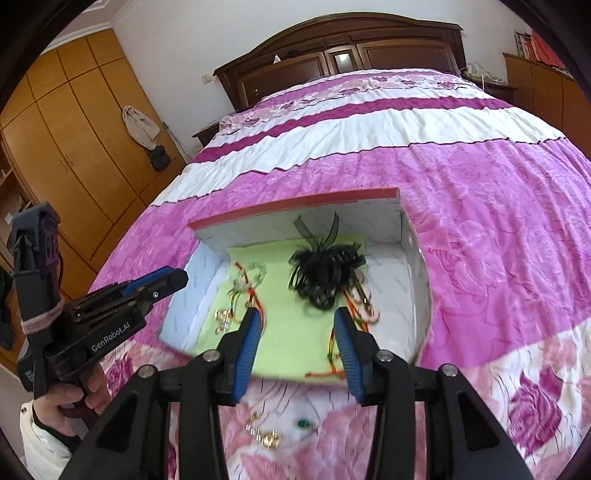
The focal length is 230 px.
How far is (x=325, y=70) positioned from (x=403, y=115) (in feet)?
3.918

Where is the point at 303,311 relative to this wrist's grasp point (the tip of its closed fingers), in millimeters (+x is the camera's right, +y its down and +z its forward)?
(7, 20, 103)

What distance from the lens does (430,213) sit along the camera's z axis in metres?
0.238

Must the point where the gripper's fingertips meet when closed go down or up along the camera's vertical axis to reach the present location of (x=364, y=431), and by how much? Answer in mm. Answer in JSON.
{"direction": "down", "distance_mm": 104}

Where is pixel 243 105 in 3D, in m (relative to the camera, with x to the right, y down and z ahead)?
(-0.421, -1.229, 1.500)

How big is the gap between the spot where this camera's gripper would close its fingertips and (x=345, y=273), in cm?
9.9

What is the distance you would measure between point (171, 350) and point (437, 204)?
0.402 m

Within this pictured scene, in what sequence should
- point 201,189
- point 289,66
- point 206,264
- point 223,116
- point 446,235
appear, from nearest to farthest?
point 446,235
point 206,264
point 201,189
point 289,66
point 223,116

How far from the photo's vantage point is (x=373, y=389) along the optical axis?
2.54 inches

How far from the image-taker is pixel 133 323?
11.4 centimetres

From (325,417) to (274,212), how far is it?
8.25 inches

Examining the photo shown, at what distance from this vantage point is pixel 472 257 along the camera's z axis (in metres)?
0.187

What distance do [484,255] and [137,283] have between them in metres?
0.349

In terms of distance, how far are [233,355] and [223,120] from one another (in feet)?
5.323

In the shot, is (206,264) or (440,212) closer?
(440,212)

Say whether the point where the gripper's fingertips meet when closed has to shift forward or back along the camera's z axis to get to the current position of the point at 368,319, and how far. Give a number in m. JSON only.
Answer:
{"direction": "forward", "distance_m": 0.063}

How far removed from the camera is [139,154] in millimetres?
1613

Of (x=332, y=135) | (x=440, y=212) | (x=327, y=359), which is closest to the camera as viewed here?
(x=327, y=359)

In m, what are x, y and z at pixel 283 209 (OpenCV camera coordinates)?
(-0.013, -0.050, 0.237)

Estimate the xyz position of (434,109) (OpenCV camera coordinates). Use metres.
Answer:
(0.430, -0.459, 0.495)

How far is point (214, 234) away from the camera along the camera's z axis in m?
0.296

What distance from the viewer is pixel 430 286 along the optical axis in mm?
148

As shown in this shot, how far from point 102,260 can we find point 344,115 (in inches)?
77.51

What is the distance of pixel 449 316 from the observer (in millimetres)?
165

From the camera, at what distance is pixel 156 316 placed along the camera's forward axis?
0.306m

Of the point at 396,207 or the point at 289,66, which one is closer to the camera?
the point at 396,207

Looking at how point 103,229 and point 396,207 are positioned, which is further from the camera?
point 103,229
